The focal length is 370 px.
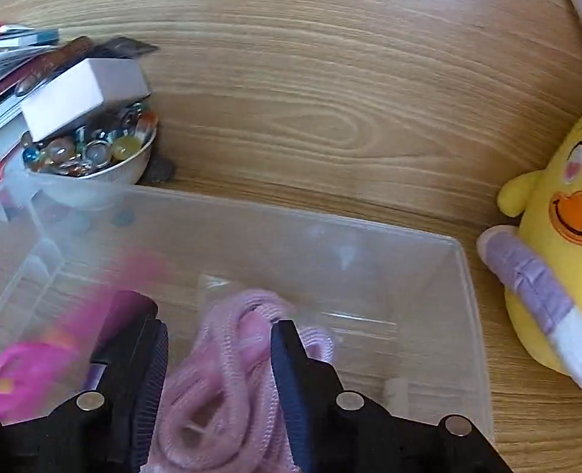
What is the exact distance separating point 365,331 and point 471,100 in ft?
0.595

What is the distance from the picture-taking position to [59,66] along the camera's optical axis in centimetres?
19.0

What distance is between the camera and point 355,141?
0.278 m

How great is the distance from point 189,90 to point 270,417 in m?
0.238

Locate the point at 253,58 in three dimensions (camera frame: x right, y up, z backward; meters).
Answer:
(-0.022, 0.129, -0.244)

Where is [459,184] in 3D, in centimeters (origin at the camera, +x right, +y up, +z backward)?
(14.4, 4.3, -28.6)

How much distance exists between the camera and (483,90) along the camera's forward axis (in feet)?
0.753

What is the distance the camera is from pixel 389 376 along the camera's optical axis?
198mm

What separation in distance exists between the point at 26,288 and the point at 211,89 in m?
0.200

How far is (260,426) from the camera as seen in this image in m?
0.145

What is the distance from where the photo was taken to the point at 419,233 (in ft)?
0.580

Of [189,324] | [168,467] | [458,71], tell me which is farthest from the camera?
[458,71]

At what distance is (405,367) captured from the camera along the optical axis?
0.198 meters

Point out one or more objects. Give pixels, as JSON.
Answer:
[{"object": "woven pink cord", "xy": [223, 407]}]

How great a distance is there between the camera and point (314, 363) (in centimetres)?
9.8

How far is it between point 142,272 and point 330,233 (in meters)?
0.123

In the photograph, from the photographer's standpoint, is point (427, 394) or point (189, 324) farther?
point (189, 324)

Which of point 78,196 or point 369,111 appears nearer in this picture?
point 78,196
